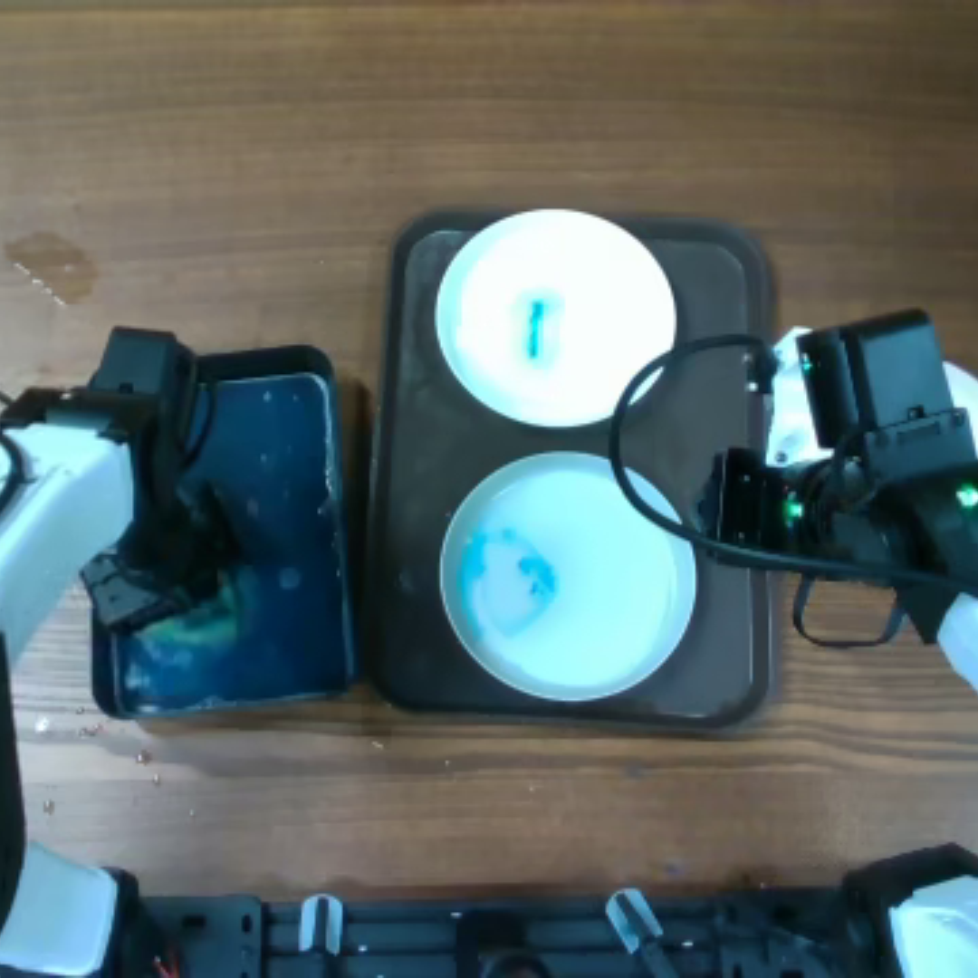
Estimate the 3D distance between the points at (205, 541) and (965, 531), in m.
0.471
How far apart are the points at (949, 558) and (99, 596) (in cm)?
51.5
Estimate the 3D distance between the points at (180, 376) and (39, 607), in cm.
23.5
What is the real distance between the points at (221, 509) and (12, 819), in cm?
35.3
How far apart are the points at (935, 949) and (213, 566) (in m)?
0.470
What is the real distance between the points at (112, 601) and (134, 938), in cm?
20.6
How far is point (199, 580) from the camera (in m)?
0.795
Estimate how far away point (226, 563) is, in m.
0.799
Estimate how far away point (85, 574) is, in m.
0.801
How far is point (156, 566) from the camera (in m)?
0.756
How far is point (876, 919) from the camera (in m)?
0.696
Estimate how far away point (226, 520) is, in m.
0.811
